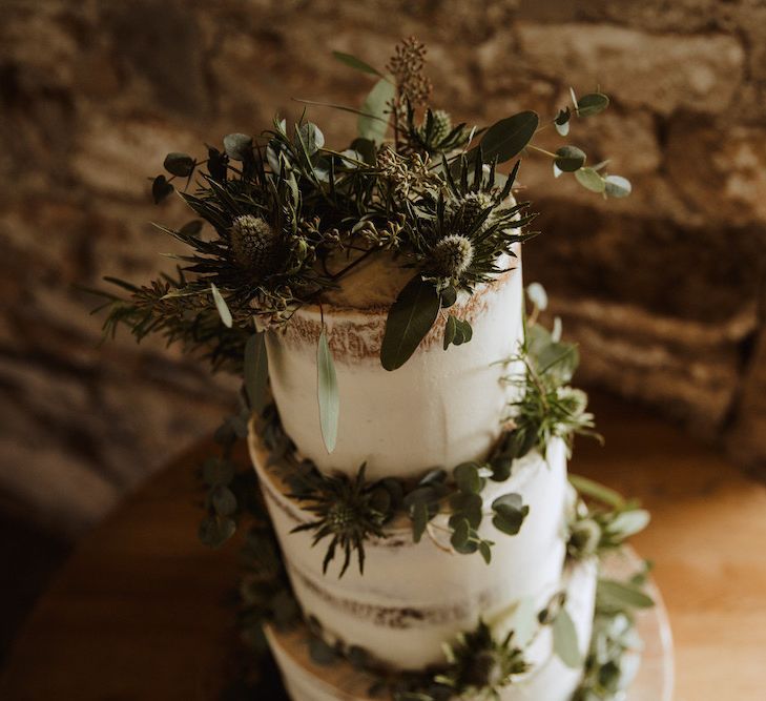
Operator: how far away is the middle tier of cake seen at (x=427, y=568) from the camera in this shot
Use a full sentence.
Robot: The image puts the middle tier of cake seen at (x=427, y=568) at a depth of 33.0 inches.
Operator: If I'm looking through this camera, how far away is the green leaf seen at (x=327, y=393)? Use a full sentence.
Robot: The distance from the camera to the green leaf seen at (x=327, y=393) is 28.6 inches.
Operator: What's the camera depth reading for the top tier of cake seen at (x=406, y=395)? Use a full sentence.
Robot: Looking through the camera, the top tier of cake seen at (x=406, y=395) is about 30.2 inches away.
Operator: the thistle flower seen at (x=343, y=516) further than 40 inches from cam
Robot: No
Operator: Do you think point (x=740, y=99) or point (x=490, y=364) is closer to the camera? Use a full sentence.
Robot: Comparing point (x=740, y=99) with point (x=490, y=364), the nearer to the camera is point (x=490, y=364).
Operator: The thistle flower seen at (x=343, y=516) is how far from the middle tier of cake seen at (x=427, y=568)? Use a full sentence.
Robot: The Euclidean distance from the middle tier of cake seen at (x=427, y=568) to the thistle flower seen at (x=343, y=516) measures 3.2 inches.
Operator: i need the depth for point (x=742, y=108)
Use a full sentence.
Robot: In camera coordinates, point (x=742, y=108) has a depth of 45.6 inches.
